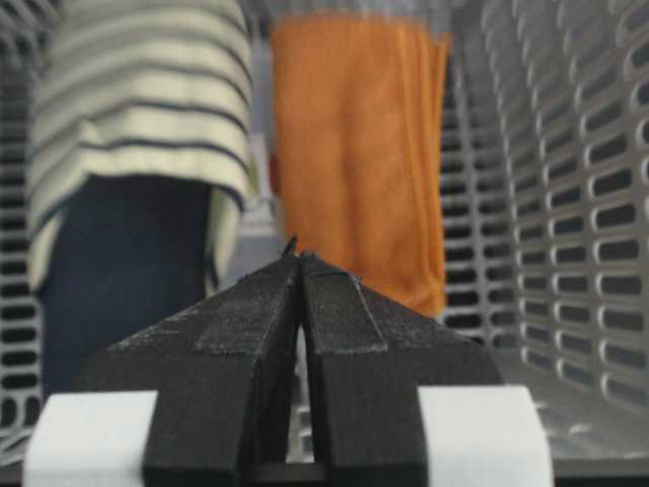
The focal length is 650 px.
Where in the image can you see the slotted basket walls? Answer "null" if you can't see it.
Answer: (568,202)
